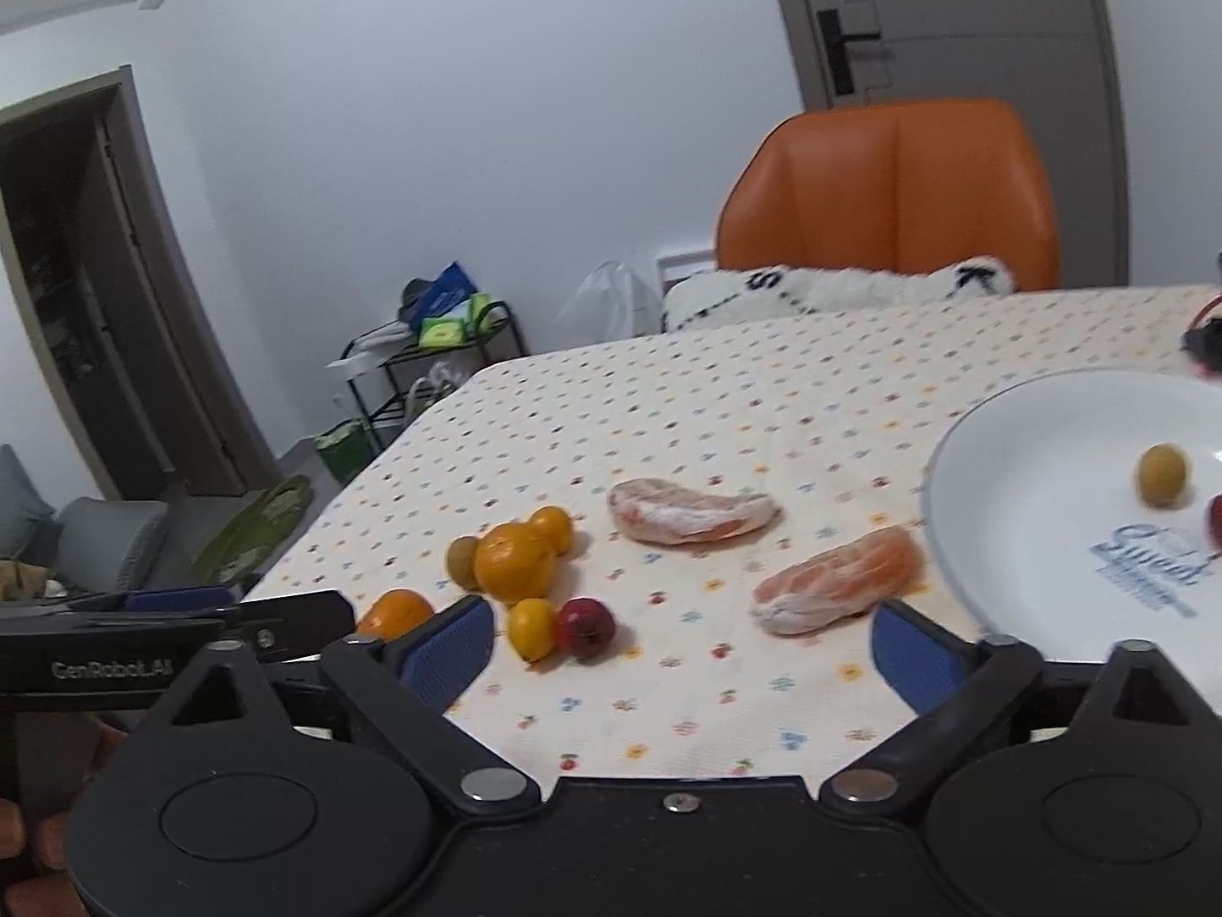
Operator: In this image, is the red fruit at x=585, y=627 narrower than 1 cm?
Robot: no
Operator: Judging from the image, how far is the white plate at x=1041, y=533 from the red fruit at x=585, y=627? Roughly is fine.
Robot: ~20 cm
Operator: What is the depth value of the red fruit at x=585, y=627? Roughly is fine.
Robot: ~25 cm
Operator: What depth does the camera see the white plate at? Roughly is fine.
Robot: ~24 cm
